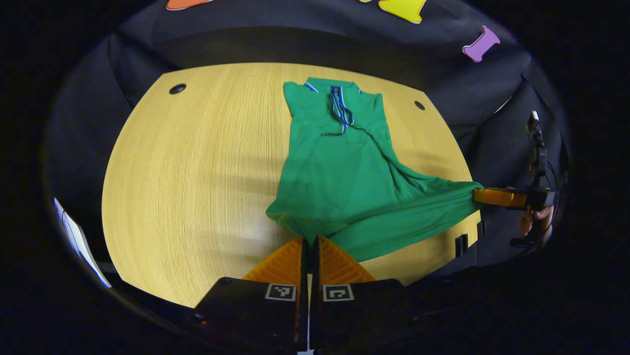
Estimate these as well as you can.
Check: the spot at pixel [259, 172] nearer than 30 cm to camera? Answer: yes
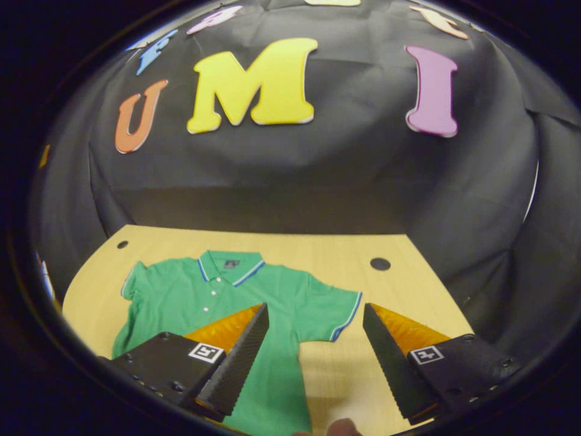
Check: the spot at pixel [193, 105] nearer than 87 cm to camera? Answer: yes
